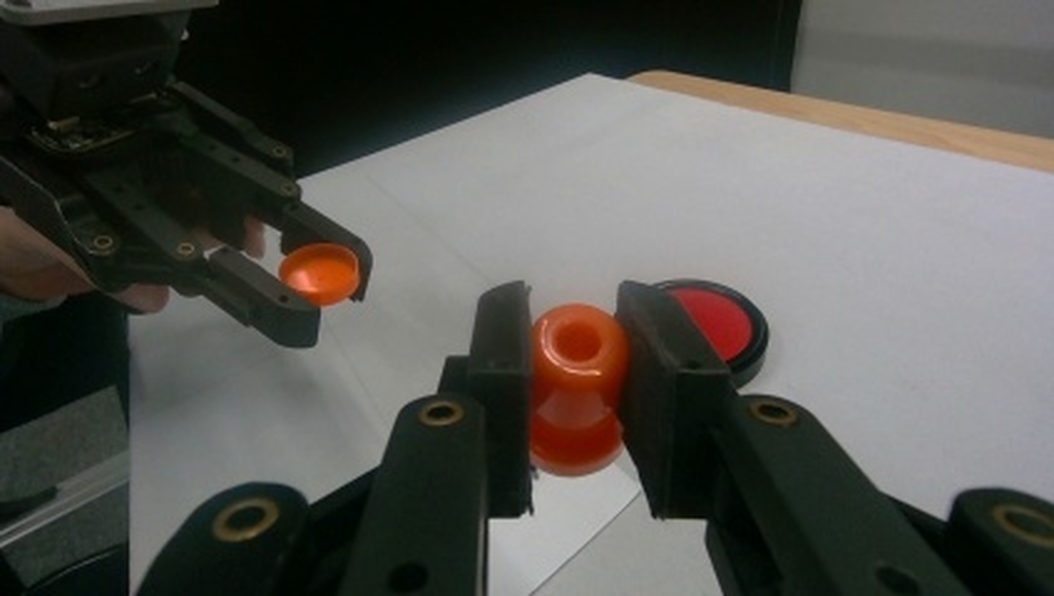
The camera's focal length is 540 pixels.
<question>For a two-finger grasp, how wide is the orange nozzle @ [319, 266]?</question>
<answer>1.0 inches</answer>
